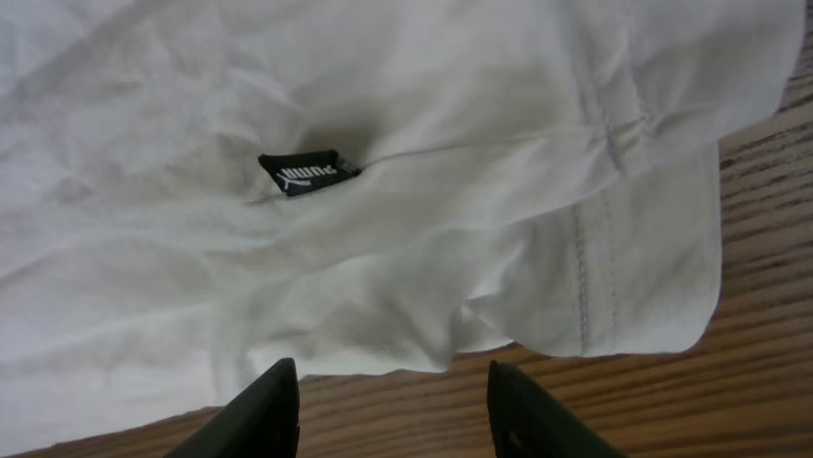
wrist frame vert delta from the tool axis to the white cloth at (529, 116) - up 2 inches
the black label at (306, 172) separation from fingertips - 2 inches
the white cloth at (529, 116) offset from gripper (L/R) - right 1 inch
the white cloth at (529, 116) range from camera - 4 inches
